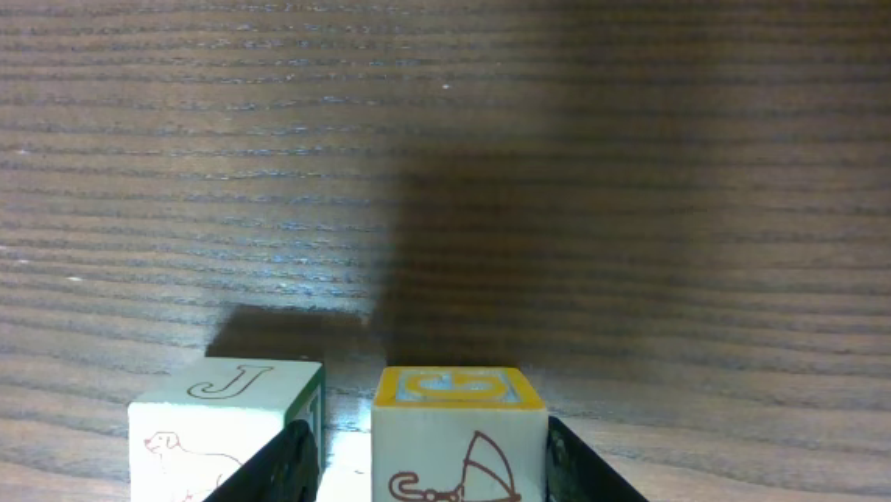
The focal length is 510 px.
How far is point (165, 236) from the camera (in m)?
0.118
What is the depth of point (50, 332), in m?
0.123
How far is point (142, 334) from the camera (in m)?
0.122
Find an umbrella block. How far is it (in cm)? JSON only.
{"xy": [460, 418], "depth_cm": 8.3}
